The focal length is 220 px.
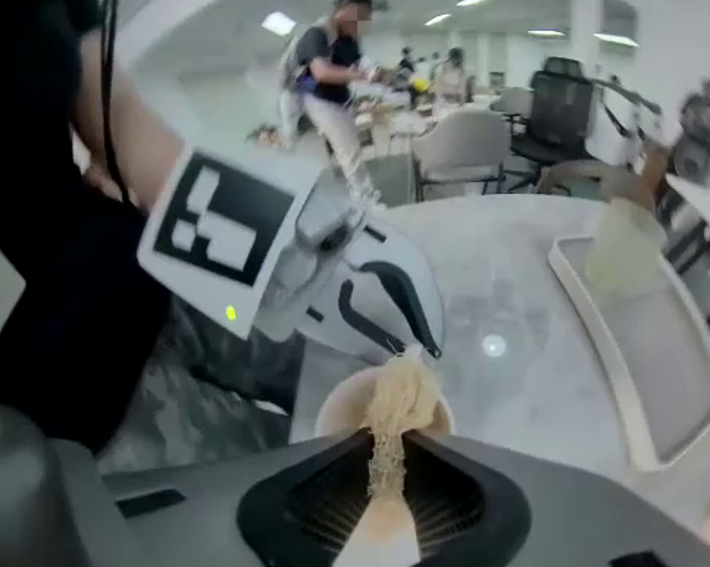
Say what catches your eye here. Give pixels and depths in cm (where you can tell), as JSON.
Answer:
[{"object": "scrubber", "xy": [394, 412], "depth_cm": 9.6}, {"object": "cup", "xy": [331, 403]}]

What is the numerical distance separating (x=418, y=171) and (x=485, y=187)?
0.46 metres

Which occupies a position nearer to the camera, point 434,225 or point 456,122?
point 434,225

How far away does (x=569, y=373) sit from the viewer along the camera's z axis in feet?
0.52

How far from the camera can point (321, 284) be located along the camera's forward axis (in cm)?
13.8

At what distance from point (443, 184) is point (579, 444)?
119.2 cm

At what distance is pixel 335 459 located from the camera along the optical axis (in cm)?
6.7

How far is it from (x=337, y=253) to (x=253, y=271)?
5.3cm

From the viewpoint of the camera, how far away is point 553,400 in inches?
5.84

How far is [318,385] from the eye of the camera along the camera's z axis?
0.757ft

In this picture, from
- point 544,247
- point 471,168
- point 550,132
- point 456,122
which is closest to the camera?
point 544,247

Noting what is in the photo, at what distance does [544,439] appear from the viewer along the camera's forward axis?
130 mm

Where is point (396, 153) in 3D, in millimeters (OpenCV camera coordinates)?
(409, -1446, 2295)

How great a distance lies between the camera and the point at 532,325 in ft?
0.67

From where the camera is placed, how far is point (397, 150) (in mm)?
2288

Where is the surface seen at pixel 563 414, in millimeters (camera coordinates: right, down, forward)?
(204, 126, 136)

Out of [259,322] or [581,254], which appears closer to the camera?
[259,322]

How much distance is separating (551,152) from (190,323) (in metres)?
2.12
